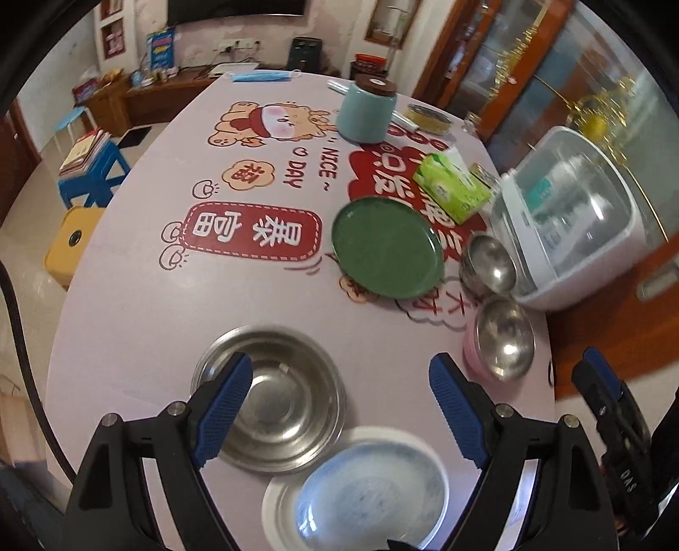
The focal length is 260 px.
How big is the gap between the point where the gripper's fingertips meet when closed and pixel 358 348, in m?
0.19

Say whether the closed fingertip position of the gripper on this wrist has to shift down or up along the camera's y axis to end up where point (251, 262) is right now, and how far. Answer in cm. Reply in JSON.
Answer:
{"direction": "up", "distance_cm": 6.7}

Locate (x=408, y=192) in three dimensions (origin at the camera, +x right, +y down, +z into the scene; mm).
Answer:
(132, -177, 452)

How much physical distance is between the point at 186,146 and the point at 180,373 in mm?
426

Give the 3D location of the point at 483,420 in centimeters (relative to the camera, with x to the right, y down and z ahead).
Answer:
(4.7, 4.3, 6.7)

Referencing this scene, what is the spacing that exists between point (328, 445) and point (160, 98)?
227.8 cm

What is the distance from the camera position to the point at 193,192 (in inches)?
14.06

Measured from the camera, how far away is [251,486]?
21.7 cm

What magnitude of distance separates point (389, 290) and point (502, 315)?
16.7cm

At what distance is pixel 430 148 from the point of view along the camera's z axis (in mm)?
547

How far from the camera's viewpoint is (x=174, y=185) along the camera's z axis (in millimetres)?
355

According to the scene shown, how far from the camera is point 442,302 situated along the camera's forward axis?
36.7cm

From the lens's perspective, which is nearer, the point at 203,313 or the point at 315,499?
the point at 315,499

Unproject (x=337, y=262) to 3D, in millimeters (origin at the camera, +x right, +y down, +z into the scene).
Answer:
(-1, -35, 356)

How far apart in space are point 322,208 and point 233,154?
0.21 m

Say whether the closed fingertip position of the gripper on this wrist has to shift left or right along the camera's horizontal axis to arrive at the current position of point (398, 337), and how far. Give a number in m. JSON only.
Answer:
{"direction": "right", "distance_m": 0.079}

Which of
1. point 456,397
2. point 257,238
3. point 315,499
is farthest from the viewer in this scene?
point 257,238

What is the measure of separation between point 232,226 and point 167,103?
195.6cm

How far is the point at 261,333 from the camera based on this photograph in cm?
24.8

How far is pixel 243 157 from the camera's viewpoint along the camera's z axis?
16.05 inches

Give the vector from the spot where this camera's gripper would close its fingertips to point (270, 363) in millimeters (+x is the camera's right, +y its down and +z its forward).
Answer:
(-73, 48, 138)

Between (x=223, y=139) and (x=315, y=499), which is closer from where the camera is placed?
(x=315, y=499)

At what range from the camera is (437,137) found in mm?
590

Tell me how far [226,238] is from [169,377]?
201mm

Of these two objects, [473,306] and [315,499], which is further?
[473,306]

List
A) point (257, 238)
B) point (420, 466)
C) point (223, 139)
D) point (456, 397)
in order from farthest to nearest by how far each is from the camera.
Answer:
point (223, 139) > point (257, 238) > point (420, 466) > point (456, 397)

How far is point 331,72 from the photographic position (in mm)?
1414
